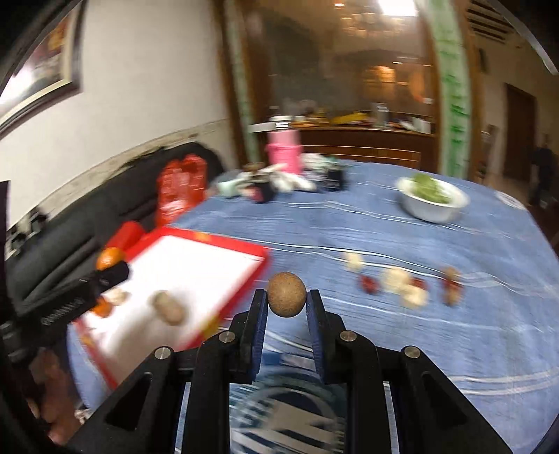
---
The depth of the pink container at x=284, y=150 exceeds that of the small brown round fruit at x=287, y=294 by 41.2 centimeters.
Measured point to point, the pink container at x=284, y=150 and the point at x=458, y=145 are 114.8 centimeters apart.
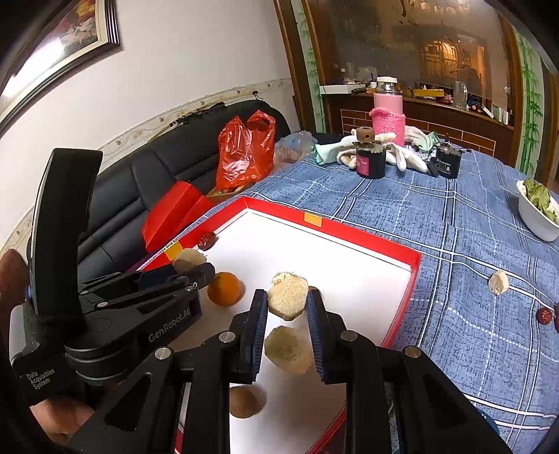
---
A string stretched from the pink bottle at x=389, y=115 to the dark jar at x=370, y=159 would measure 14.9 centimeters.
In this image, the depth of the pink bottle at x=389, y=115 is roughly 36.5 centimeters.
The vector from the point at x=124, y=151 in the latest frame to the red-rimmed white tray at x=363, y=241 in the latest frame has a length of 129.5 centimeters.
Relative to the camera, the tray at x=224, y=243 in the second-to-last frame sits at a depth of 32.8 centimeters.
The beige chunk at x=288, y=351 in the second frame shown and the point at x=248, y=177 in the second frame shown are 80.3 centimeters apart.
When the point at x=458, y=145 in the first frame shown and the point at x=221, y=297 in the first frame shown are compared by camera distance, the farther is the point at x=458, y=145 in the first frame shown.
